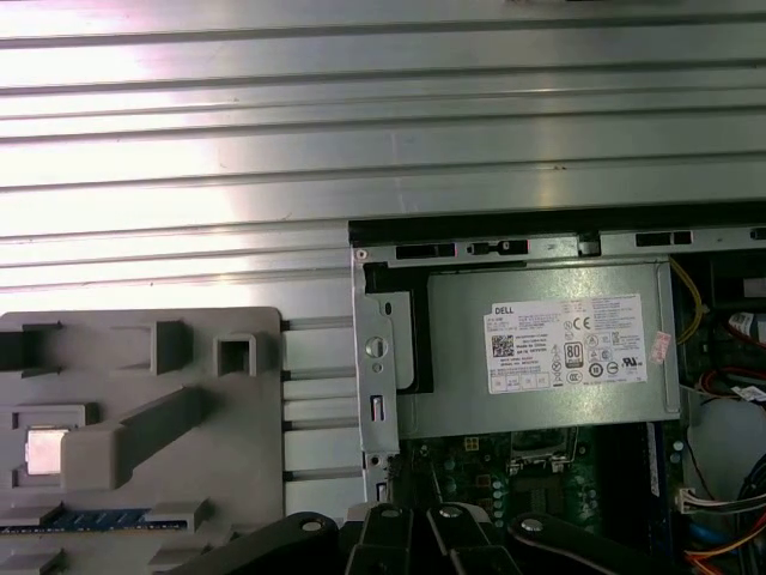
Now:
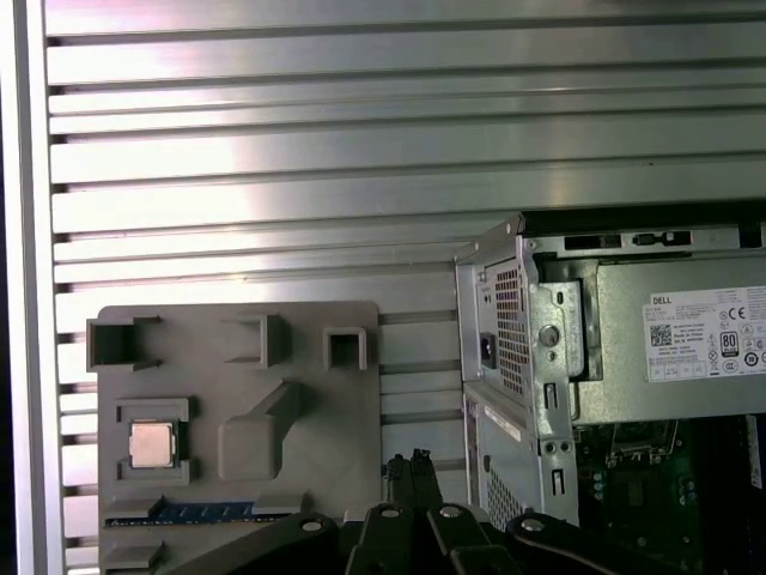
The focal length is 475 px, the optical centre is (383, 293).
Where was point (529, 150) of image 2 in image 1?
[437, 155]
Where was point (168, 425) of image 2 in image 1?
[64, 432]
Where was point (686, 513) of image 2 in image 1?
[588, 521]
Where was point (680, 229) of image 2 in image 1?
[517, 238]
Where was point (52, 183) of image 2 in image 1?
out of view
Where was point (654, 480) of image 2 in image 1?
[557, 489]
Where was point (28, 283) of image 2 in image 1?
out of view
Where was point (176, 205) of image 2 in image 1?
[82, 211]
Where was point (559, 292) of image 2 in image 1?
[387, 303]
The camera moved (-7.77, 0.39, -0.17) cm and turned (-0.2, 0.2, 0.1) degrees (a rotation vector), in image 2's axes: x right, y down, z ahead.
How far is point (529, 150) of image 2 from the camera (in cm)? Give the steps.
Same point in image 1: (437, 155)
Lens distortion: small
Without the rotation = (437, 155) rotated by (0.2, -0.2, -0.1) degrees = (435, 153)
Parallax in x = 435 − 529 = -94 px
Pixels from centre = 435 − 383 = 52 px
Depth = (focal length × move right − pixels from centre × move ahead) ÷ parallax = (475 × (-7.77) − 52 × (-0.17)) ÷ (-94) = (-3690.75 − (-8.84)) ÷ (-94) = -3681.91 ÷ (-94) = 39.2 cm
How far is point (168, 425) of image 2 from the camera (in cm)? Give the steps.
Same point in image 1: (64, 432)
Lens distortion: small
Without the rotation = (64, 432) rotated by (0.2, -0.2, -0.1) degrees = (62, 431)
Parallax in x = 62 − 168 = -106 px
Pixels from centre = 62 − 383 = -321 px
Depth = (focal length × move right − pixels from centre × move ahead) ÷ parallax = (475 × (-7.77) − (-321) × (-0.17)) ÷ (-106) = (-3690.75 − 54.57) ÷ (-106) = -3745.32 ÷ (-106) = 35.3 cm
